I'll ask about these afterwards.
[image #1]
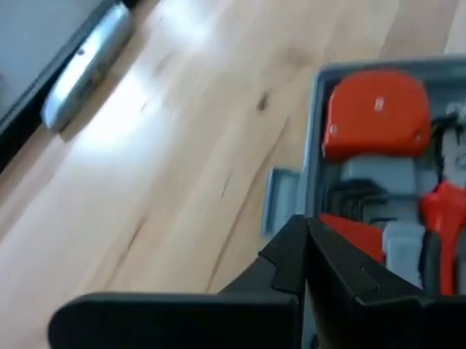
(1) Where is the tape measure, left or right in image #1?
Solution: right
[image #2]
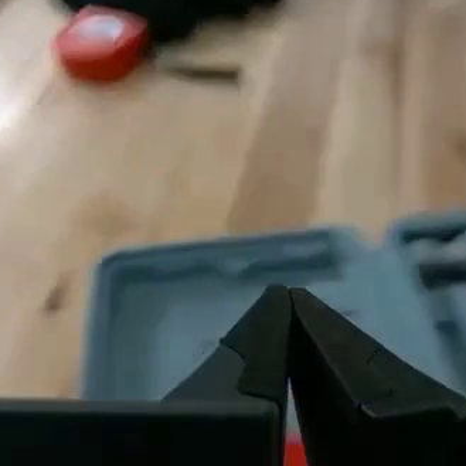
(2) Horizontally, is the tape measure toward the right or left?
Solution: left
